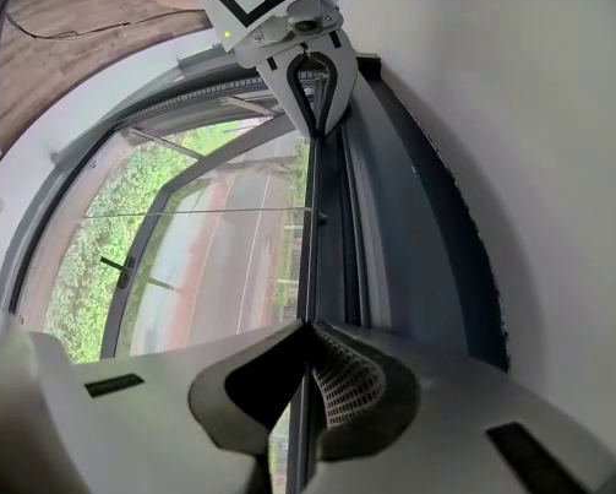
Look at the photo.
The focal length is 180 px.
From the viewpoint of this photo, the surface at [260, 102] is 372 mm away.
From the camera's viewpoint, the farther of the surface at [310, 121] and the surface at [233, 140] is the surface at [233, 140].
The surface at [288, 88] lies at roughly 140 mm from the camera.
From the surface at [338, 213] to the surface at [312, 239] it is 28 mm.
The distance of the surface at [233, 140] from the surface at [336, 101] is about 459 mm.
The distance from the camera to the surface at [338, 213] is 136 mm.
